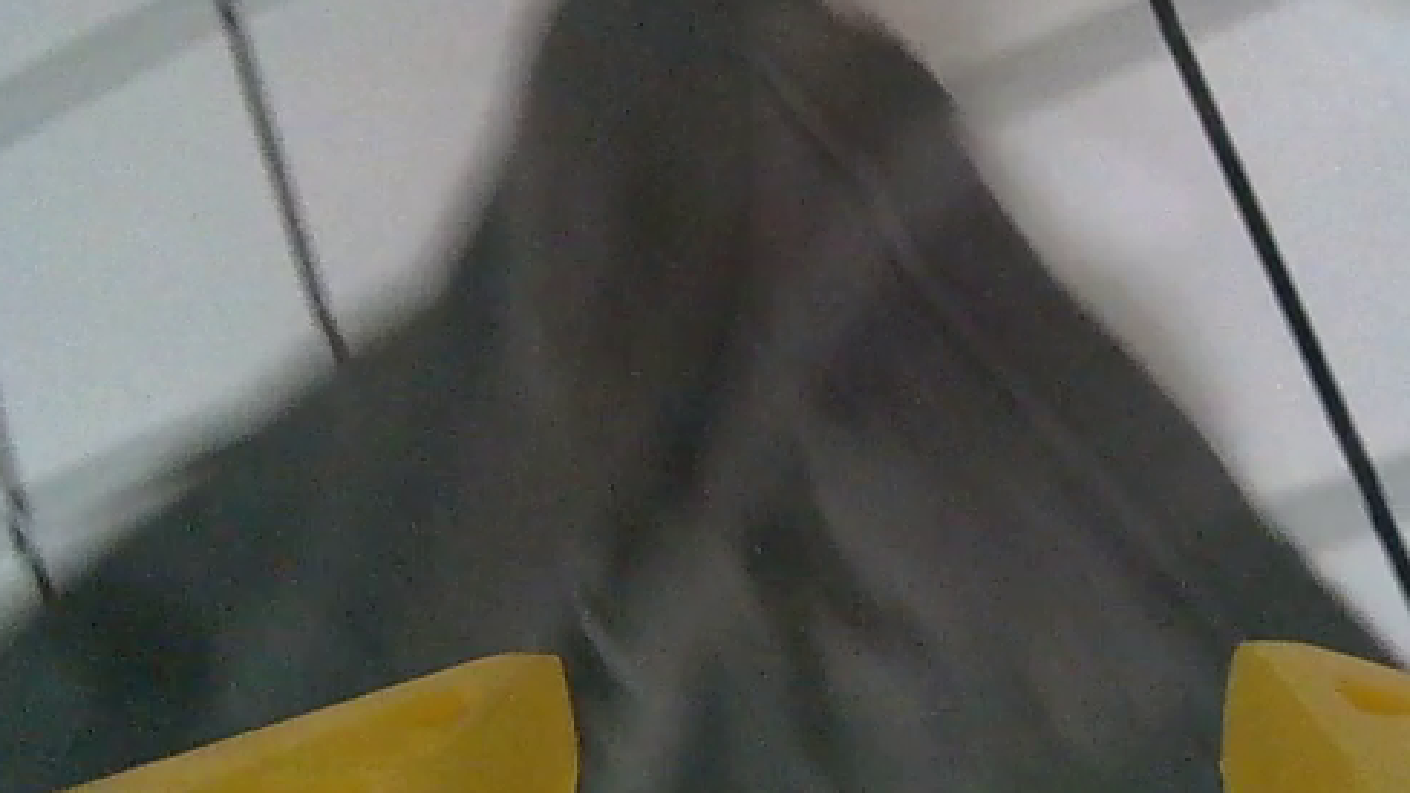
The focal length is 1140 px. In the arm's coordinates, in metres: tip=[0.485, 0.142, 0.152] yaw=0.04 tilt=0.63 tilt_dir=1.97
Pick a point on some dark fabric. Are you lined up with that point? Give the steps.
Dark fabric: at (748, 428)
Spot straight below the gripper: (1066, 541)
Error right in the image: about -0.064 m
Error up in the image: about 0.023 m
Image right, in the arm's axes = (cos(yaw), sin(yaw)) = (cos(0.04), sin(0.04)) = (0.999, 0.040)
Image up, in the arm's axes = (-sin(yaw), cos(yaw)) = (-0.040, 0.999)
Move = error right * image right + error up * image up = -0.064 * (0.999, 0.040) + 0.023 * (-0.040, 0.999) = (-0.065, 0.020) m
Target = tip + move = (0.485, 0.142) + (-0.065, 0.020) = (0.420, 0.162) m
Distance to move = sqrt((-0.065)^2 + 0.020^2) = 0.068 m
Lined up (within 0.02 m)? 0.068 >= 0.02, so no
